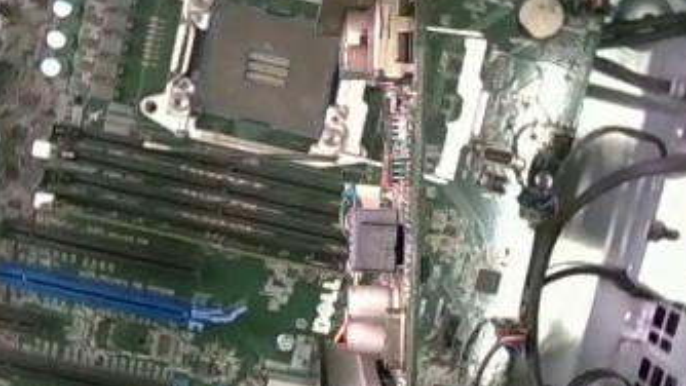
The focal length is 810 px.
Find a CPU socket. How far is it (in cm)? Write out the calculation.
Location: (255, 85)
Edges: (173, 48), (362, 89)
Size in the image = sqrt((362 - 173)^2 + (89 - 48)^2) = 193 px
Real size: about 8.5 cm
Distance from the camera = focal length * real size / size in the image = 810 * 8.5 / 193 = 35.7 cm
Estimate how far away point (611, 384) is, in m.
0.391
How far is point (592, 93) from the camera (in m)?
0.375
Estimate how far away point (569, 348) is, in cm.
39.8
